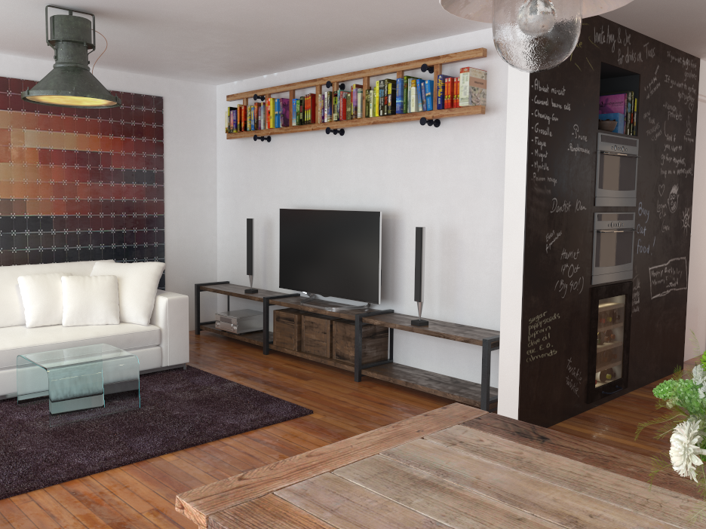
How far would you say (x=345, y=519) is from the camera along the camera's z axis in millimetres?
1309

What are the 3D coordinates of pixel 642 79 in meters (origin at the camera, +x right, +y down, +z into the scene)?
(1.99, -1.27, 4.58)

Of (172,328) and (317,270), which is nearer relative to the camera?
(172,328)

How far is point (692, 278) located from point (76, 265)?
16.8ft

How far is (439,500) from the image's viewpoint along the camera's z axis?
1395mm

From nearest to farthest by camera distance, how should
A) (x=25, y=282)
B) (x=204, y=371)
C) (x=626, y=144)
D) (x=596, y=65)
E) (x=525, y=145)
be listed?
(x=525, y=145), (x=596, y=65), (x=626, y=144), (x=25, y=282), (x=204, y=371)

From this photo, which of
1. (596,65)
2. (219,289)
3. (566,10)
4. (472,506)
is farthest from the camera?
(219,289)

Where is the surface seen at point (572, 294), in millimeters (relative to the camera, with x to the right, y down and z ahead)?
(1358, 184, 4134)

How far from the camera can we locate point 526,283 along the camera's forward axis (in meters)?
3.76

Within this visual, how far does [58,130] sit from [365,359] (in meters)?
3.31

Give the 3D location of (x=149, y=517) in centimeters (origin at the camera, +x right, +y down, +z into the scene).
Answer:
(-86, 107, 285)

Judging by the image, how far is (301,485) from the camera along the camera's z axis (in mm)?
1461

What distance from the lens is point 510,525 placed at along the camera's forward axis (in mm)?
1293

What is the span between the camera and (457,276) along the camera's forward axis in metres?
4.74

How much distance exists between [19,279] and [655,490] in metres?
4.59

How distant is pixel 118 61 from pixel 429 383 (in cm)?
374

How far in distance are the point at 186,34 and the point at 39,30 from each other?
1.01 m

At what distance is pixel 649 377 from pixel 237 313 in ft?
11.8

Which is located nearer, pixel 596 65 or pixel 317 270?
pixel 596 65

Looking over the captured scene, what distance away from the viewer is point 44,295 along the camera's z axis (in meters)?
4.84

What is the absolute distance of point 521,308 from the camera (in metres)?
3.75

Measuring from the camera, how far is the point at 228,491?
143 centimetres

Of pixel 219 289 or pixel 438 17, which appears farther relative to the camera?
pixel 219 289
